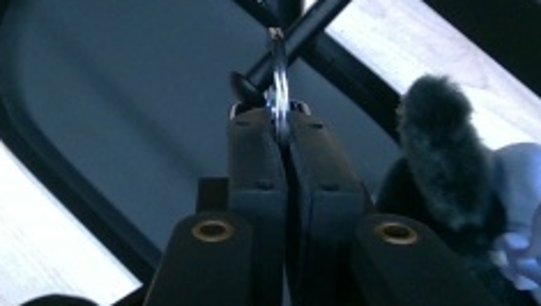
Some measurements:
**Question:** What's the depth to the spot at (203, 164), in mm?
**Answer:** Roughly 275 millimetres.

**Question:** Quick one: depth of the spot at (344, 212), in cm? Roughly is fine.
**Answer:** Roughly 8 centimetres.

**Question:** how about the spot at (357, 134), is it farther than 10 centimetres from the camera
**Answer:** Yes.

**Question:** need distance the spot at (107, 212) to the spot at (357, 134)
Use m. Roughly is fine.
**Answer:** Roughly 0.14 metres.

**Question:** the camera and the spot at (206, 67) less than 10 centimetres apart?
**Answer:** No.

